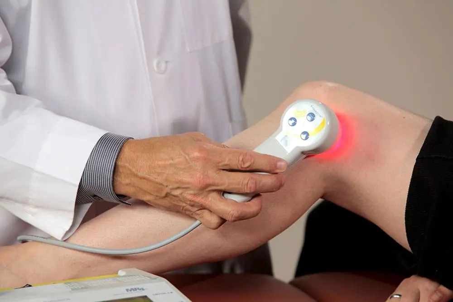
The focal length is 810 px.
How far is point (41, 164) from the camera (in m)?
0.863
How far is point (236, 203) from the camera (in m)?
0.802
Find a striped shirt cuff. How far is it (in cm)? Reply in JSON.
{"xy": [101, 172], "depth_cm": 85.1}
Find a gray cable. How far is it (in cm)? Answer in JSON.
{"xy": [108, 250], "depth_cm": 83.4}
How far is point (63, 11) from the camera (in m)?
0.994
